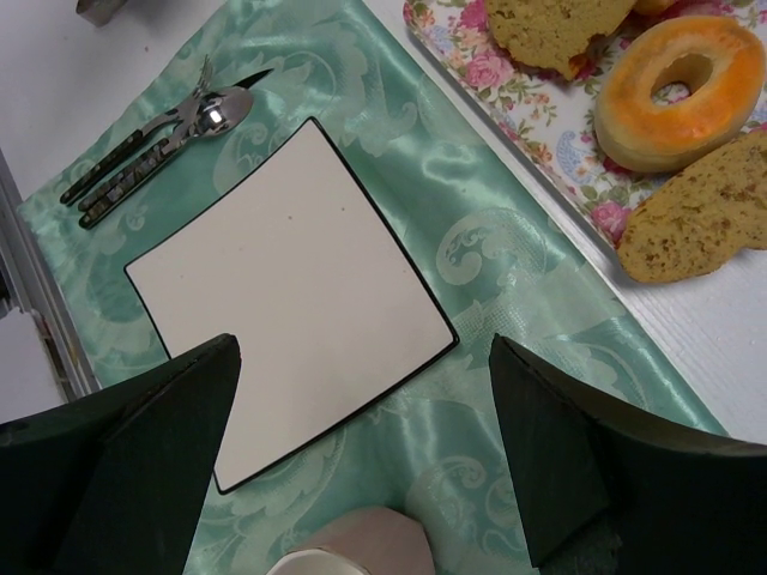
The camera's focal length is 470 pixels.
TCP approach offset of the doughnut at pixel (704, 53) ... 20.7 cm
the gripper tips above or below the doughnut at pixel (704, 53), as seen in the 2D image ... below
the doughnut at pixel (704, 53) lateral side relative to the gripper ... right
